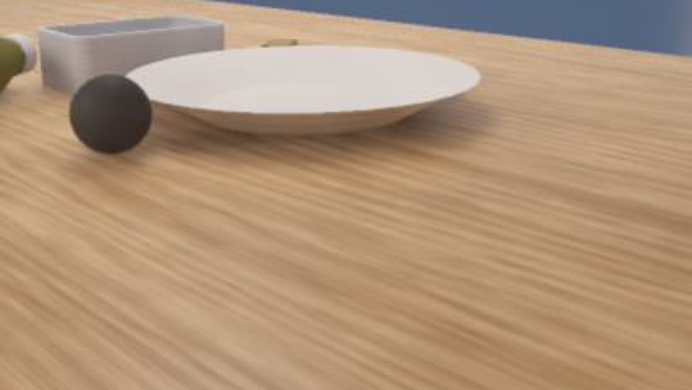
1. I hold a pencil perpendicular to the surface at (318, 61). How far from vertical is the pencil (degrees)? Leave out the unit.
26
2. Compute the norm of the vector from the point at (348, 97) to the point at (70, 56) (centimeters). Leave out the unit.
20
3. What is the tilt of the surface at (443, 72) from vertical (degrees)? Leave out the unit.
63
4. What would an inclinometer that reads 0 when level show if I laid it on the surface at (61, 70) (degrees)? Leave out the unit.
90
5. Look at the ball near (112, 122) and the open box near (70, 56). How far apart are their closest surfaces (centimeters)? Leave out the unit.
13
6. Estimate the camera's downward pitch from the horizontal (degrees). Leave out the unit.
19
